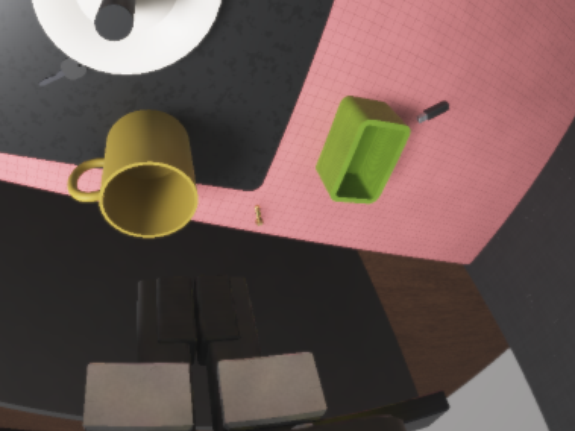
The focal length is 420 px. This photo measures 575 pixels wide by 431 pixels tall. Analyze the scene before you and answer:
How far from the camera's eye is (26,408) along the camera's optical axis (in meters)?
0.46

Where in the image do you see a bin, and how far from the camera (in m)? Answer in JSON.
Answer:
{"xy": [369, 152], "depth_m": 0.514}

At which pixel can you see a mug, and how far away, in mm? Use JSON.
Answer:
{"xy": [143, 187], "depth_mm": 441}

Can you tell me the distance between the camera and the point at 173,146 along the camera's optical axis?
0.37 meters

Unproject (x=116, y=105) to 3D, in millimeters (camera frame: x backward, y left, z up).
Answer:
(-387, 169, 110)

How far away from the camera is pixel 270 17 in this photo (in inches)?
14.70

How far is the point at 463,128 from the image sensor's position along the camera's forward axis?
0.55 m

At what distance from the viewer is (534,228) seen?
670 mm

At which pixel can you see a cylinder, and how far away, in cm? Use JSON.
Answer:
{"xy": [116, 12], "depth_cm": 24.9}

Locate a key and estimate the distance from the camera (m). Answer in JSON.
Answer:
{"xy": [67, 70], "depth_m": 0.342}

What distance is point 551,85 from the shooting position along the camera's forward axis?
548mm

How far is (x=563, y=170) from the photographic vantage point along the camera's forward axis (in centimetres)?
62.9

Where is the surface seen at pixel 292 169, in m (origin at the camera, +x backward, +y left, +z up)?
(-0.506, -0.006, 0.054)

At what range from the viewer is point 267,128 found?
45.7 cm

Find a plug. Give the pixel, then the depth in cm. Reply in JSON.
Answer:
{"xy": [433, 111], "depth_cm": 49.6}
